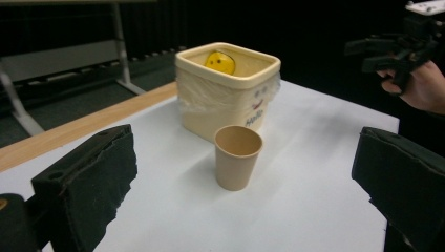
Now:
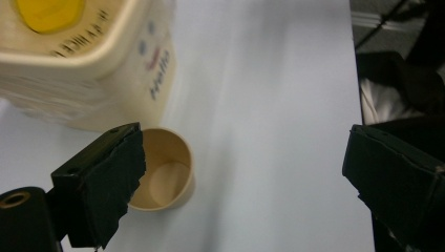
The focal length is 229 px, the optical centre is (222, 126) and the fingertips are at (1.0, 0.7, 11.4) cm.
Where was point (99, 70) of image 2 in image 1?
[239, 85]
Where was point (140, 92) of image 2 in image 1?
[244, 114]
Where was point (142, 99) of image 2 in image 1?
[242, 118]
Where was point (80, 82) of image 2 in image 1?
[226, 88]
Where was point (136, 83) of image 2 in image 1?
[246, 107]
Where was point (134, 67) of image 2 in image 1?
[250, 98]
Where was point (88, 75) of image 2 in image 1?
[233, 85]
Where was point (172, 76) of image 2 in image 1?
[258, 126]
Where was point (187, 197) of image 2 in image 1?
[239, 188]
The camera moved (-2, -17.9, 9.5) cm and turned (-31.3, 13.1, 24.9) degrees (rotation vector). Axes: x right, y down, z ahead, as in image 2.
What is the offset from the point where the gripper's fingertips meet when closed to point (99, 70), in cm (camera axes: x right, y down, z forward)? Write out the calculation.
Match in image 1: (239, 85)
Lens distortion: small
With the camera's turn undone = (239, 85) rotated by (31.3, -13.1, -24.9) degrees = (124, -66)
Disparity in y = -66 - 70 = -136 px
Pixels from centre = -66 - 126 = -192 px
Depth = (focal length * move down - pixels from centre * move ahead) / disparity = (229 * (-17.9) - (-192) * 9.5) / (-136) = (-4099.1 - (-1824)) / (-136) = -2275.1 / (-136) = 16.7 cm
Right of the camera ~ -9.1 cm
Down from the camera ~ -4.1 cm
From the fingertips = (right, down, depth) - fingertips = (-9.1, -4.1, 16.7) - (1.0, 0.7, 11.4) = (-10.1, -4.8, 5.3) cm
If I closed now, would that point be between the fingertips? no
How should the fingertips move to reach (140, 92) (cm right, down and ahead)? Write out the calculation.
Match in image 1: (244, 114)
Lens distortion: small
With the camera's turn undone = (244, 114) rotated by (31.3, -13.1, -24.9) degrees = (150, -25)
Disparity in y = -25 - 92 = -117 px
Pixels from centre = -25 - 126 = -151 px
Depth = (focal length * move down - pixels from centre * move ahead) / disparity = (229 * (-17.9) - (-151) * 9.5) / (-117) = (-4099.1 - (-1434.5)) / (-117) = -2664.6 / (-117) = 22.8 cm
Right of the camera ~ -8.3 cm
Down from the camera ~ -3.3 cm
From the fingertips = (right, down, depth) - fingertips = (-8.3, -3.3, 22.8) - (1.0, 0.7, 11.4) = (-9.3, -4.0, 11.4) cm
If I closed now, would that point be between the fingertips? no
